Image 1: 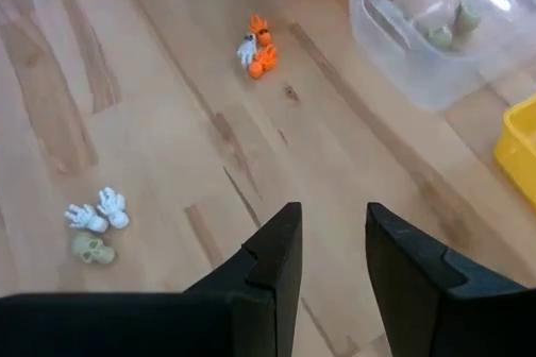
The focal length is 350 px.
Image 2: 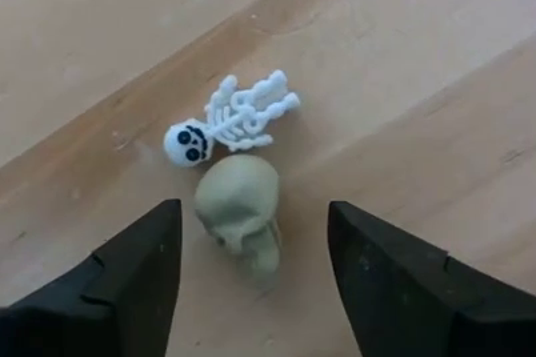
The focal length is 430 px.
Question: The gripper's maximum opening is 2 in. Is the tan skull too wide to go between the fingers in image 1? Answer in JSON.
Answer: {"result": false}

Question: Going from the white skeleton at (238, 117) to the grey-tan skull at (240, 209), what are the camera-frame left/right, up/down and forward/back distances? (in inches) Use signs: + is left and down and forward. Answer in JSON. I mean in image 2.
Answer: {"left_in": 0.0, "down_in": 0.9, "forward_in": -0.2}

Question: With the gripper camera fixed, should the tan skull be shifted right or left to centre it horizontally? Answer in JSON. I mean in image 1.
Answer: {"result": "right"}

